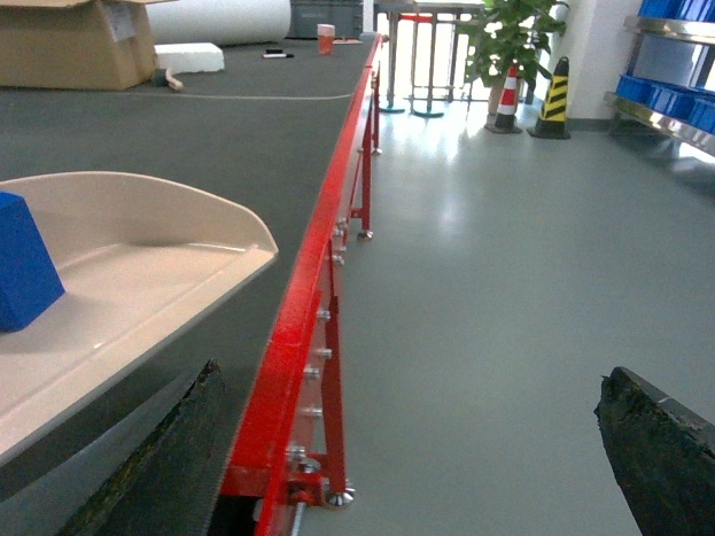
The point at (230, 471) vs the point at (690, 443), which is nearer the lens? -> point at (690, 443)
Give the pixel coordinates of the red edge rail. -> (308, 302)
